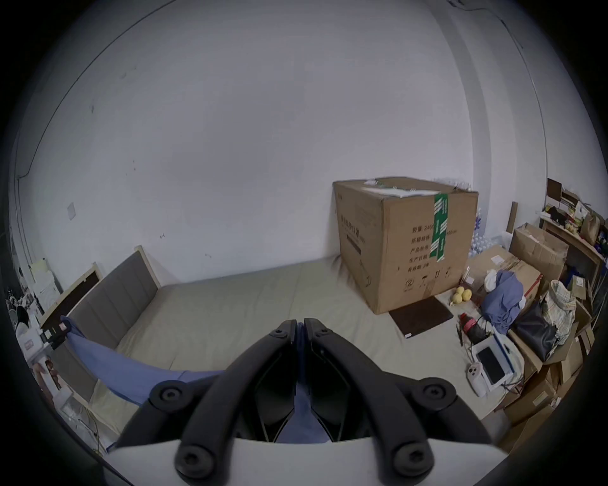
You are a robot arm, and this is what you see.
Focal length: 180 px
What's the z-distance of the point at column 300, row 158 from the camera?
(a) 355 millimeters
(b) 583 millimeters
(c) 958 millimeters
(c)
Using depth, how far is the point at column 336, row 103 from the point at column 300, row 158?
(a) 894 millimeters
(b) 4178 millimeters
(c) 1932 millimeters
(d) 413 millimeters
(d)
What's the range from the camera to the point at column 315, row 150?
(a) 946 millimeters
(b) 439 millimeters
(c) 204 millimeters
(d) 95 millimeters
(a)
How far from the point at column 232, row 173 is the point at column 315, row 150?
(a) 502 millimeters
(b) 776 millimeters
(a)
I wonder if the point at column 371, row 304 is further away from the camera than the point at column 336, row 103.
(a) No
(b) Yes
(a)
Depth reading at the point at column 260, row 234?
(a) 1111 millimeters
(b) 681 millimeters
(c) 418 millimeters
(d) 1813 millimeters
(a)
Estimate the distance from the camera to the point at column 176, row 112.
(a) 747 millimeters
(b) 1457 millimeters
(a)
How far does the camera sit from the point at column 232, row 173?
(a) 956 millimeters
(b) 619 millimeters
(a)
